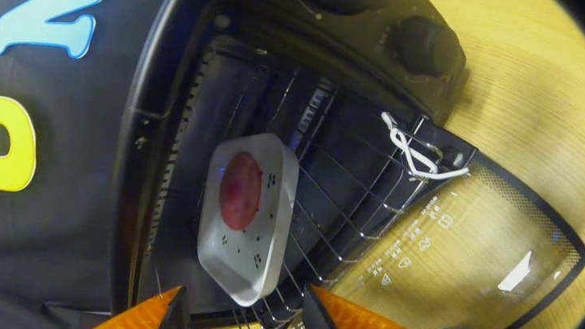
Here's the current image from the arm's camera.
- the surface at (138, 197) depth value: 0.093 m.
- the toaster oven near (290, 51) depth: 0.092 m.
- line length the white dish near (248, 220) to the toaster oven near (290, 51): 0.174 m.
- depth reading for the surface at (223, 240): 0.247 m.
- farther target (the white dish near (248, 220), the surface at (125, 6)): The surface at (125, 6).
